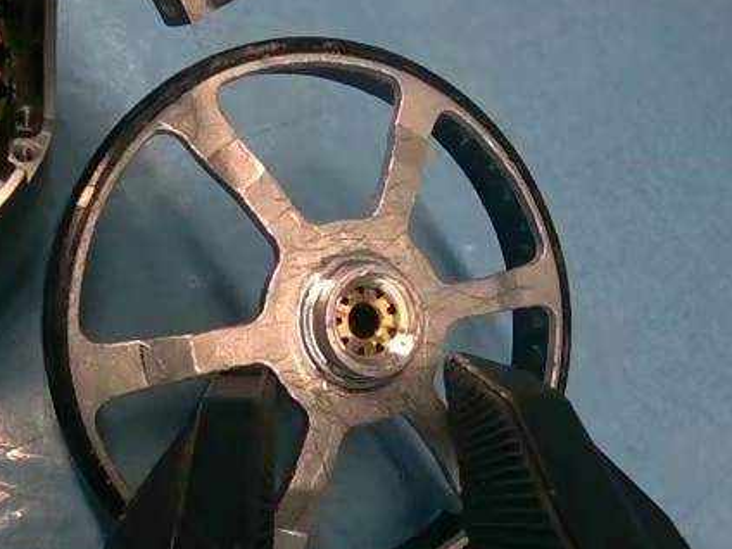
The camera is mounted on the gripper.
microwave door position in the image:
No microwave door in this image.
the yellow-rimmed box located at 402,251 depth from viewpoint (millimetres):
No yellow-rimmed box in view.
true distance the spoked rotor located at 259,204 to the surface at 159,246 (millimetres):
34
